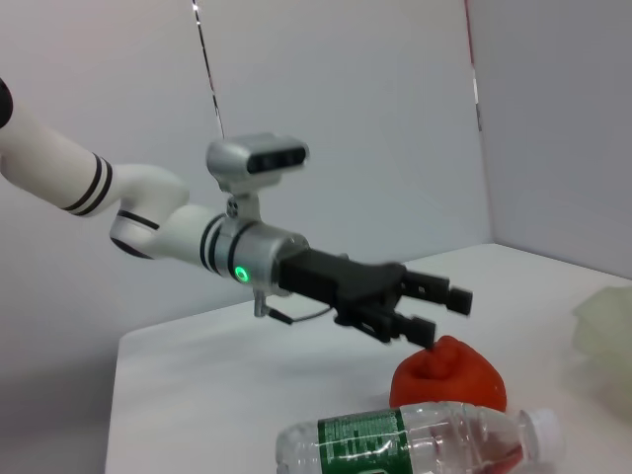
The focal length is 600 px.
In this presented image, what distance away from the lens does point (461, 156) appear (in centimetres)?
93.6

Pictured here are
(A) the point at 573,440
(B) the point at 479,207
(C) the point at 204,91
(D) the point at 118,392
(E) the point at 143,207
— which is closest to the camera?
(A) the point at 573,440

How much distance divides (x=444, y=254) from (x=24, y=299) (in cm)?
61.2

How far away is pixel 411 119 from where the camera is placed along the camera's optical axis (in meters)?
0.901

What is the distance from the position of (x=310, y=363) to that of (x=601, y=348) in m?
0.279

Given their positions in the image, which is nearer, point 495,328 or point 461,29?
point 495,328

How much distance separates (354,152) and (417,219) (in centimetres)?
15.0

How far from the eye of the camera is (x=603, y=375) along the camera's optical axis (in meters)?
0.503

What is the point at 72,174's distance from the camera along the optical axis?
51.6 centimetres

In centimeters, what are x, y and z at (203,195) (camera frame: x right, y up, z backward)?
(-16.7, 6.1, -84.2)

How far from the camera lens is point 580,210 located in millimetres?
760

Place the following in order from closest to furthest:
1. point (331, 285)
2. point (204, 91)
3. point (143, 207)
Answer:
point (331, 285) < point (143, 207) < point (204, 91)

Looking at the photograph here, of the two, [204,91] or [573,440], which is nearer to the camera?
[573,440]

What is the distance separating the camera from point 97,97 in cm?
77.8

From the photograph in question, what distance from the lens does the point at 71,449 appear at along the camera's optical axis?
83.9 cm

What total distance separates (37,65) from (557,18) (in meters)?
0.636

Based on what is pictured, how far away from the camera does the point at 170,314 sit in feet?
2.806

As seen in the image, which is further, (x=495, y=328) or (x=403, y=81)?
(x=403, y=81)

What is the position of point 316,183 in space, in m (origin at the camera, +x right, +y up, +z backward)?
(-0.009, 0.081, -0.879)

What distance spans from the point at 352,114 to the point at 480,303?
1.104 ft

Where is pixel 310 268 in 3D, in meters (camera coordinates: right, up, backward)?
(-0.010, -0.025, -0.492)

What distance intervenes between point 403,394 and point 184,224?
251 mm

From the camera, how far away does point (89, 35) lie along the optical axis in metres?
0.761
